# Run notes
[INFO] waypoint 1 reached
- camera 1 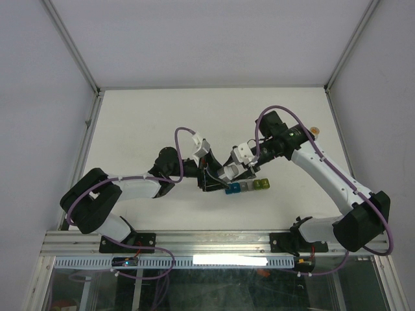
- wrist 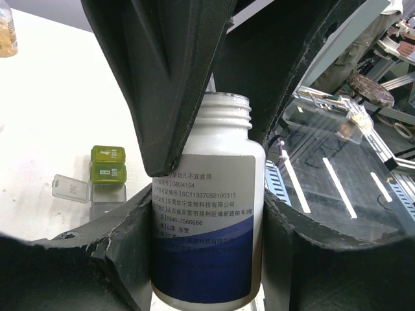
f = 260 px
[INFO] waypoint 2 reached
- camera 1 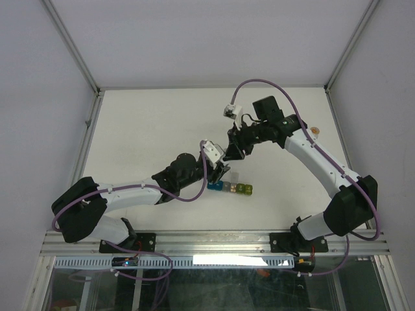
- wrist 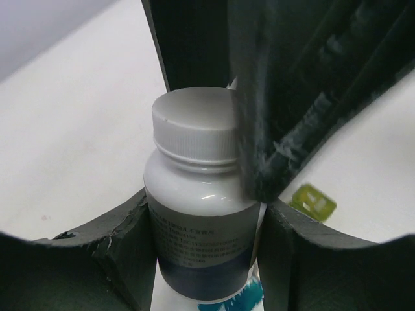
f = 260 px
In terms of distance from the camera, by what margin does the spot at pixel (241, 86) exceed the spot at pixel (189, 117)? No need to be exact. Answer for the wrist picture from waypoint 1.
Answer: ~45 millimeters
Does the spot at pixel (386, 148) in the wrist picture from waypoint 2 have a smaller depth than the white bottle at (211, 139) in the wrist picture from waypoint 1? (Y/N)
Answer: N
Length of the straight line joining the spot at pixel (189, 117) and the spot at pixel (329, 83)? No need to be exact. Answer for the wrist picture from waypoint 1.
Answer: ~1934 millimeters
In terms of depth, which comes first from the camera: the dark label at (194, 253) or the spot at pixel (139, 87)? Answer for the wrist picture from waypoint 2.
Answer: The dark label at (194, 253)
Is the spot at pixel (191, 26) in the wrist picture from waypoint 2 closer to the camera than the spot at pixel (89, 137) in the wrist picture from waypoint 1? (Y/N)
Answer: Y
